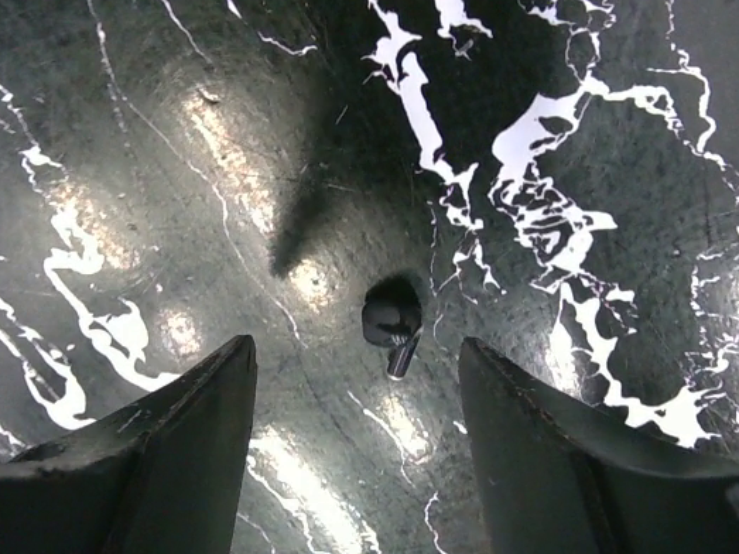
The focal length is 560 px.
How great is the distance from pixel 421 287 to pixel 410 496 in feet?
0.320

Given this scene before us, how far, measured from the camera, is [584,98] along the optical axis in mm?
134

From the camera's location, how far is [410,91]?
0.135 meters

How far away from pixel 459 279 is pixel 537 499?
0.086 meters

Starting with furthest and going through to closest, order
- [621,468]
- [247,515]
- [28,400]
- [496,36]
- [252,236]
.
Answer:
[247,515] > [28,400] > [252,236] > [496,36] > [621,468]

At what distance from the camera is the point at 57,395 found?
0.196 metres

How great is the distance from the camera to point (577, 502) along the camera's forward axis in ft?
0.219

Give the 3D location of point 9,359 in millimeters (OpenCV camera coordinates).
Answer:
(-125, 29, 188)

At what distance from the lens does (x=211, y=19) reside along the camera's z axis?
12.9 cm

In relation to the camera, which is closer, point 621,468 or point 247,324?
point 621,468

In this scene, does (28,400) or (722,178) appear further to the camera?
(28,400)

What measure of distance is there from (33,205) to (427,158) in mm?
113

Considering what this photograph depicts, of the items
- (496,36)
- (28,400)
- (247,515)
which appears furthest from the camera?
(247,515)

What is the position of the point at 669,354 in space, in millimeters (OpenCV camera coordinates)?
(94, 24, 173)

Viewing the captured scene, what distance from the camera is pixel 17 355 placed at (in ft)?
0.614

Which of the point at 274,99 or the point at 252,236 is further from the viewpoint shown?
the point at 252,236

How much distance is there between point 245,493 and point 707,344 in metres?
0.175

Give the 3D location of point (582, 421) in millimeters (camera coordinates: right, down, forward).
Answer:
(34, 23, 88)

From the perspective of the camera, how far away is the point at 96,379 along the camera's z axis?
191 millimetres

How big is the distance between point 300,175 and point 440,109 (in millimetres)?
40

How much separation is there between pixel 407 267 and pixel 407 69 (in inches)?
2.17

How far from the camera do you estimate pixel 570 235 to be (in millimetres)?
153

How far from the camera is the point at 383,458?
0.205 metres
